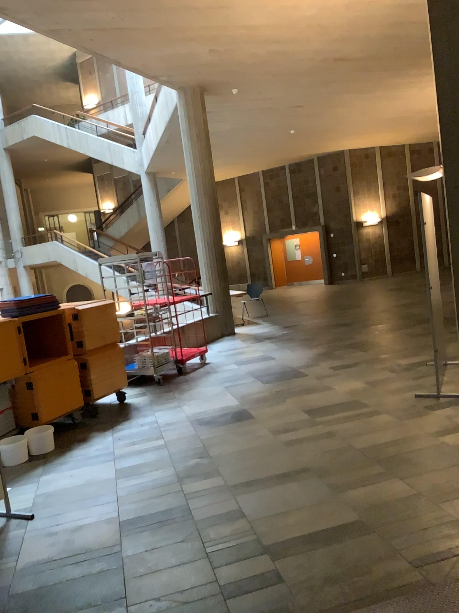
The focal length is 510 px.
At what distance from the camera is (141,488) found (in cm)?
369

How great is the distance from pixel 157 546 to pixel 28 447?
2070 millimetres

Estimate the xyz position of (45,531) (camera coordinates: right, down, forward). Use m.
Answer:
(-1.18, 1.44, 3.25)

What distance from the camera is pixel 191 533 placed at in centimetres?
301

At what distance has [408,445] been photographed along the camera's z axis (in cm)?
380

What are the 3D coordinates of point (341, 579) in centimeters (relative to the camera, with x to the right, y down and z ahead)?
(53, 131, 244)

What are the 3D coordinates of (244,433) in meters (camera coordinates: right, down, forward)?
(0.12, 1.13, 4.48)

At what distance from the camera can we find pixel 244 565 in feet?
8.73

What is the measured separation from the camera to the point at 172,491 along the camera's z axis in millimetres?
3582

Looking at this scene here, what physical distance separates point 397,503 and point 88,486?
222 centimetres

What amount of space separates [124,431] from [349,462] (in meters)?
2.27

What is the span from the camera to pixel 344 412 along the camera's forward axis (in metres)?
4.68

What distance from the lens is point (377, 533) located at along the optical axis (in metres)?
2.75

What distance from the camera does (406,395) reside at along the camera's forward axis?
4859 millimetres

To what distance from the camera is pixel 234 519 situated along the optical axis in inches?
122
